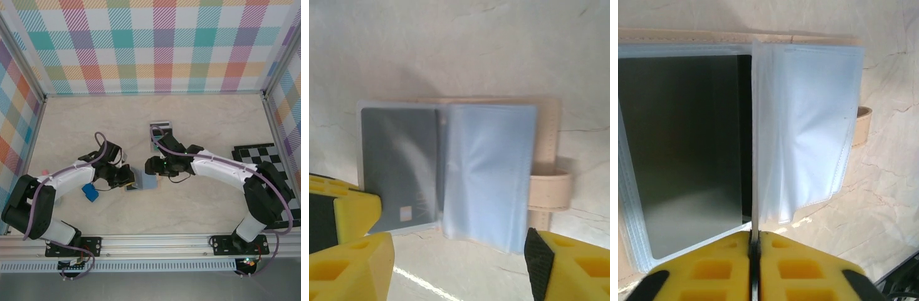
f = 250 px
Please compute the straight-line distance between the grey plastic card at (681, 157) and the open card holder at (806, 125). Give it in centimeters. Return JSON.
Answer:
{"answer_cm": 6.9}
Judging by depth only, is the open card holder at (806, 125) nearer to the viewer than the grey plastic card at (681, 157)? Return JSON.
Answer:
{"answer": false}
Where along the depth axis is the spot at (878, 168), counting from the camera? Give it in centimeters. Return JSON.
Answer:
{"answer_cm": 23.1}
